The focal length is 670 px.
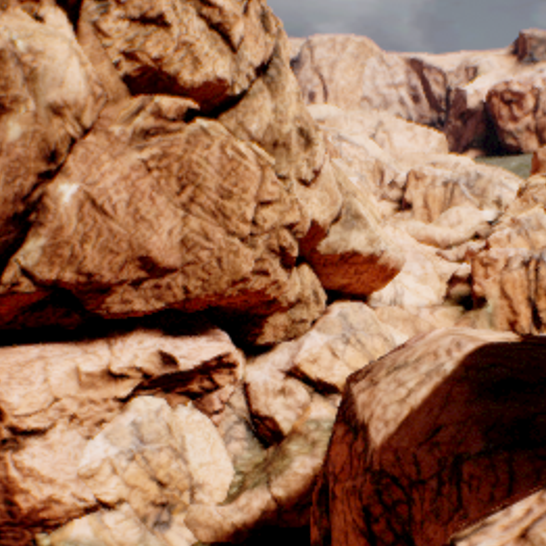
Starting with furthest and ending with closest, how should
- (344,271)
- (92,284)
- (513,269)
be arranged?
(513,269)
(344,271)
(92,284)

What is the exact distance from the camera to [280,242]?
3725cm

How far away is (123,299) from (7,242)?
536cm

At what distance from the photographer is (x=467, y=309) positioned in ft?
161

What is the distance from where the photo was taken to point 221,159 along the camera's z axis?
34.7 meters

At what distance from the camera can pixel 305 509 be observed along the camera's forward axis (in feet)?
111

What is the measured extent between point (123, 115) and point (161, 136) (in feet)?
6.06

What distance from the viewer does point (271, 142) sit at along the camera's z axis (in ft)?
130

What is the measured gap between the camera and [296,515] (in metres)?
33.7

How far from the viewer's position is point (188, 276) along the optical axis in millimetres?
34278

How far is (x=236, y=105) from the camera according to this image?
3943 cm

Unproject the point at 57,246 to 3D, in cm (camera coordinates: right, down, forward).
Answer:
(-906, -82, 3178)

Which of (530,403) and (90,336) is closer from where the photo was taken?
(530,403)

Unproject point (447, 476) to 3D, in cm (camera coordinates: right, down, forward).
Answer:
(408, 475, 1467)

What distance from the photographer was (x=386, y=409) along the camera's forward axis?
18.1m

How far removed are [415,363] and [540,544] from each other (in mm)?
12157

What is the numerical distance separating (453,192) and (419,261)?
28519 mm

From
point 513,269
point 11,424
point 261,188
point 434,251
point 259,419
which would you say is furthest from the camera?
point 434,251

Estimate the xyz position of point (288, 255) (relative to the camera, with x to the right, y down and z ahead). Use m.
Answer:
(1.10, -0.78, 38.02)

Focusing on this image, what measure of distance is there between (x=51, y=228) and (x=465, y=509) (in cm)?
2348

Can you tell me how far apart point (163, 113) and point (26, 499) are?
61.4 feet

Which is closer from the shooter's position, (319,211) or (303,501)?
(303,501)
